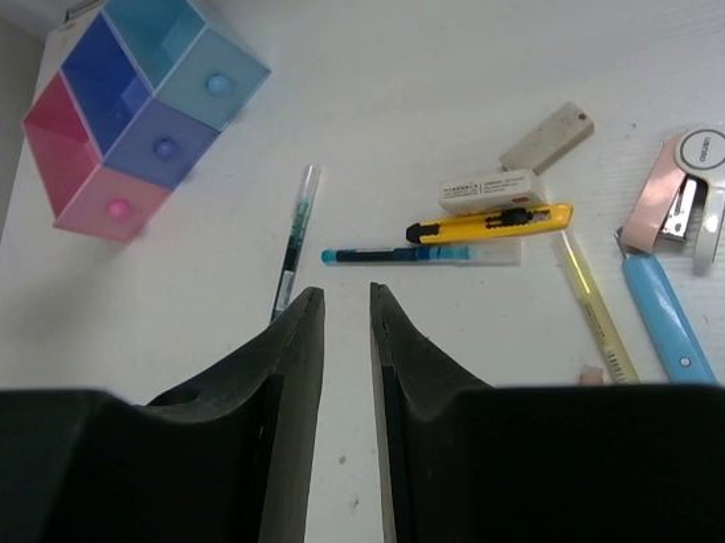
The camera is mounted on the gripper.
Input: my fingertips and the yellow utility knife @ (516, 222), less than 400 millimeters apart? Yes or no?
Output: Yes.
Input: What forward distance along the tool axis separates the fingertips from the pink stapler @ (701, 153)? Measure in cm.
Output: 11 centimeters.
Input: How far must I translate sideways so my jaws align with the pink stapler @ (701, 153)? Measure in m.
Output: 0.17 meters to the right.
